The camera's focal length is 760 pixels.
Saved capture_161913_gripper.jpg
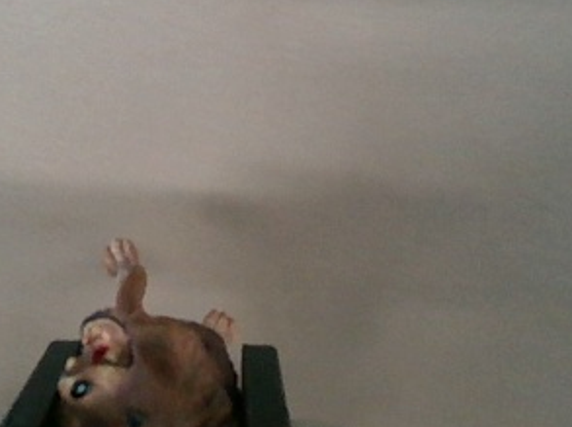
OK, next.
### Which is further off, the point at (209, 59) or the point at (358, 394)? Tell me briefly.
The point at (358, 394) is deeper.

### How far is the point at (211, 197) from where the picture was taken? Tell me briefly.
About 21.9 cm from the camera.

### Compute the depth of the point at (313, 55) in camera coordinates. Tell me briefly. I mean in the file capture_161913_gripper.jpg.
The depth is 20.2 cm.

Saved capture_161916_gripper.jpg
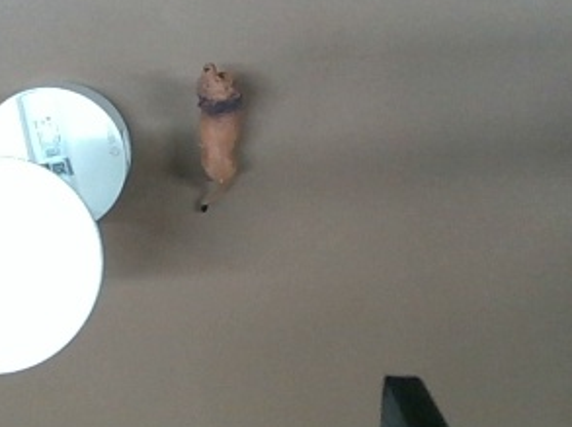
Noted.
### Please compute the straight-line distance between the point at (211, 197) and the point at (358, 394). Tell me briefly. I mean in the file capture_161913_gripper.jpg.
It's about 8.2 cm.

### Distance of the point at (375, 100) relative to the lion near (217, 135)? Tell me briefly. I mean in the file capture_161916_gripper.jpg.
14.2 cm or so.

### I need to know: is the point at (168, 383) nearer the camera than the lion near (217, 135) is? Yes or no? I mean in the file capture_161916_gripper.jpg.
No

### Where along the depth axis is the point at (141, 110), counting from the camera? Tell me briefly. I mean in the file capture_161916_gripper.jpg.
Somewhere near 60.2 cm.

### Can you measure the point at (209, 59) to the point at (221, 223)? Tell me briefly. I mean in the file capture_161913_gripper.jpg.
About 4.9 cm, straight-line.

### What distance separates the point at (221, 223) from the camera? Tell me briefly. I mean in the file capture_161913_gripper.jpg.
Depth: 22.3 cm.

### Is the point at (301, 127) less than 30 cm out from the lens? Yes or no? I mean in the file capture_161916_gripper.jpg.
No

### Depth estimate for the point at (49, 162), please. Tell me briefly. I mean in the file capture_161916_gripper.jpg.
58.3 cm, roughly.

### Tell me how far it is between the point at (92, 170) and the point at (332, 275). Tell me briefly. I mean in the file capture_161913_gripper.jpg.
7.8 cm

